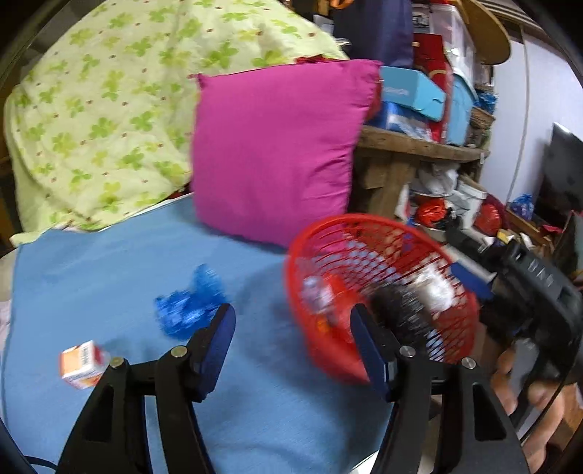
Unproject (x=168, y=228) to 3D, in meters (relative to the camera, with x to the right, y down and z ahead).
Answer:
(-0.323, -0.058, 0.528)

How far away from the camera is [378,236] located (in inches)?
12.64

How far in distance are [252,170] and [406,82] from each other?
0.450m

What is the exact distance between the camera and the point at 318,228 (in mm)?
277

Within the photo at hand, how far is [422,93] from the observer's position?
390mm

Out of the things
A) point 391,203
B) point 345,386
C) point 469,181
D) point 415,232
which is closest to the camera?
point 345,386

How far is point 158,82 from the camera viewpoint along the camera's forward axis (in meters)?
0.593

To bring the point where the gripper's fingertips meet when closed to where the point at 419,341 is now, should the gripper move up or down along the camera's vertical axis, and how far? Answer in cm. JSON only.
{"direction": "down", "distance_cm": 6.6}

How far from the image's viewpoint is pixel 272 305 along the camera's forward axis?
0.349 m

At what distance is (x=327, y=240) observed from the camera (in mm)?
303

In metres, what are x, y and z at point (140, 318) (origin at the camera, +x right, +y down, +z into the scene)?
(-0.253, 0.114, 0.301)

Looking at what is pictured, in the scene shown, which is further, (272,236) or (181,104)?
(181,104)

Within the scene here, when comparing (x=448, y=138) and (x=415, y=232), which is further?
(x=448, y=138)

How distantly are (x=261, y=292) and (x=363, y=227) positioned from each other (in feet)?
0.638

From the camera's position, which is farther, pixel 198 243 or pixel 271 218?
pixel 198 243

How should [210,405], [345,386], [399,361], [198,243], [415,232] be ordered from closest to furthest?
1. [399,361]
2. [210,405]
3. [345,386]
4. [415,232]
5. [198,243]

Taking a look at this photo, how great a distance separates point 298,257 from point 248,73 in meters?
0.367

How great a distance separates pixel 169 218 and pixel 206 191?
0.741 feet

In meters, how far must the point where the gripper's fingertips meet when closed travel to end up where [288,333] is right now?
0.199

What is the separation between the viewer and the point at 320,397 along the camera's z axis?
0.235 m

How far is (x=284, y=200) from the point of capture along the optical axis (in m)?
0.354

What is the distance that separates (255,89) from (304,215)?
242 millimetres

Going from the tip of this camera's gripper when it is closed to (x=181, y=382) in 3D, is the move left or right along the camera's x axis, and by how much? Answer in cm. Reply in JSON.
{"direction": "left", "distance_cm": 3.8}

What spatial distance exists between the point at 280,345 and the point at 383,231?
8.81 inches

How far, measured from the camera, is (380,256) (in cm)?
33.6

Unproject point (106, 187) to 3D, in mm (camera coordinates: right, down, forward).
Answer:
(-681, -233, 595)

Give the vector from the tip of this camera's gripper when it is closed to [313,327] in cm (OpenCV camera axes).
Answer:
(1.8, 2.7, 4.2)
